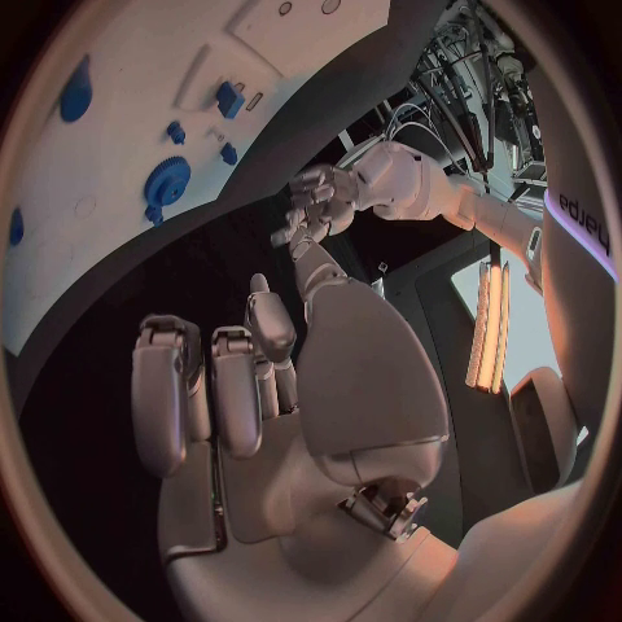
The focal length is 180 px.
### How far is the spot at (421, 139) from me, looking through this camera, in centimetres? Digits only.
88.5

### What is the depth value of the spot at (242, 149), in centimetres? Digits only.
22.9

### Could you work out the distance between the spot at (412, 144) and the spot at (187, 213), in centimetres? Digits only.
151.3

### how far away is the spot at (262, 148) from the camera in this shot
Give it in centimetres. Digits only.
27.3

